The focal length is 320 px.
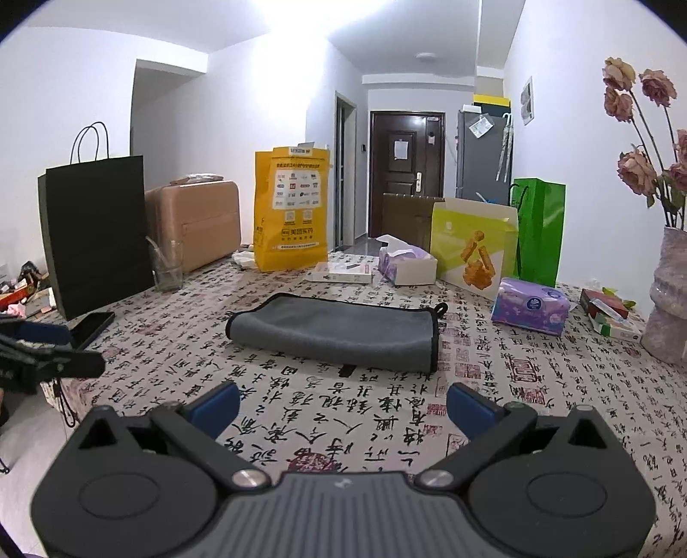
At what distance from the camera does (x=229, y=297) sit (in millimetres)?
620

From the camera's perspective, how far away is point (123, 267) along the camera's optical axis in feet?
1.948

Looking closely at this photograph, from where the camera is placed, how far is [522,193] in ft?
1.981

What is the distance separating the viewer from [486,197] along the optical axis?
9.493 ft

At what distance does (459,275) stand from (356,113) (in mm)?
4233

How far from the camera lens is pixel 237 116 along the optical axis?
2808 mm

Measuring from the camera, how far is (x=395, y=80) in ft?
12.535

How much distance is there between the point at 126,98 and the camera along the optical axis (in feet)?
6.362

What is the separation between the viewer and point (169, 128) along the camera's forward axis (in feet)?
10.048

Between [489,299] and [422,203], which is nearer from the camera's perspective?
[489,299]

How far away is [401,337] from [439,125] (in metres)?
4.908

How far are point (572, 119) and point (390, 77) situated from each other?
12.482ft

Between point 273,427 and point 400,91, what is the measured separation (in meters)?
5.191

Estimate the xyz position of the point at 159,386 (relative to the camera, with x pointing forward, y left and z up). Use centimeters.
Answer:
(33.8, 23.0, -9.6)

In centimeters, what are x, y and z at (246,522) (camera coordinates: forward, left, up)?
(4.2, 1.7, -3.5)

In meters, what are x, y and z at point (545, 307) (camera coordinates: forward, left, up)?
(0.462, -0.336, 0.004)

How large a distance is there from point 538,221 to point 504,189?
270.2 cm

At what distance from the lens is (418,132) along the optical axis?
433.3cm

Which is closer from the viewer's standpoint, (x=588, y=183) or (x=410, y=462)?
(x=410, y=462)

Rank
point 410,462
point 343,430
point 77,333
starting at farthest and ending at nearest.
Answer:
1. point 77,333
2. point 343,430
3. point 410,462

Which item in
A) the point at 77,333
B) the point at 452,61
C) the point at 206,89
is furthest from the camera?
the point at 452,61

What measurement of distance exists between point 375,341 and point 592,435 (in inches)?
14.28

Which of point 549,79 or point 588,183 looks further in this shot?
point 549,79
